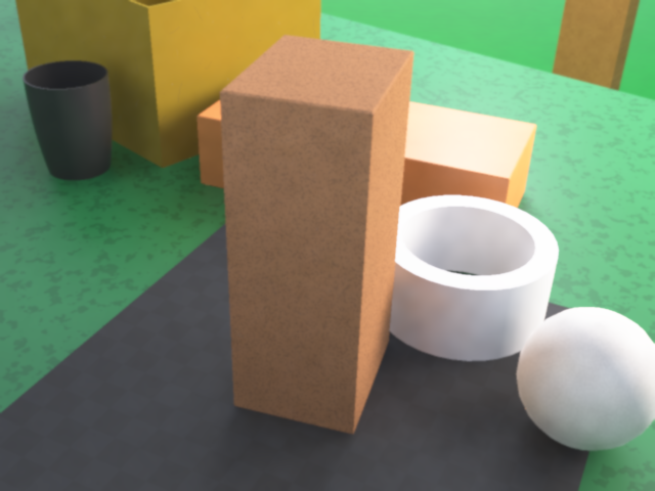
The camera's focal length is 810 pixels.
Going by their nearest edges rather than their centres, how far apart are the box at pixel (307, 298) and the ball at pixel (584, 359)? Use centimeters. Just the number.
7.1
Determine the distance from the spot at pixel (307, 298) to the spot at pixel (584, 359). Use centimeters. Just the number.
12.5
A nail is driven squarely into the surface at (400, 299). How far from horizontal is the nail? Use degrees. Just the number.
0
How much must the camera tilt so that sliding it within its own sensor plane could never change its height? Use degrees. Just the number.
58
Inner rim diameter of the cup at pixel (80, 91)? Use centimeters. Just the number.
5.7
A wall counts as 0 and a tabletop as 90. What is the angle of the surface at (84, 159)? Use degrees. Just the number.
8
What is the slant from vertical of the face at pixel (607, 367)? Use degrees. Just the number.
51
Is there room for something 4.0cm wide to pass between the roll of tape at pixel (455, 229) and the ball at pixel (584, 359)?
Nope
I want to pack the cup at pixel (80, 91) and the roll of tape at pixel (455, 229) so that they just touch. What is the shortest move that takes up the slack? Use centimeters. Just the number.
24.2
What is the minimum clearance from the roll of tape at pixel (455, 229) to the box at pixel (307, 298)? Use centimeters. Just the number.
0.7
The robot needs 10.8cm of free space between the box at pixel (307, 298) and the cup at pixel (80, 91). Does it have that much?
Yep
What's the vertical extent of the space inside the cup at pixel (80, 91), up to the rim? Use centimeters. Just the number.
7.2
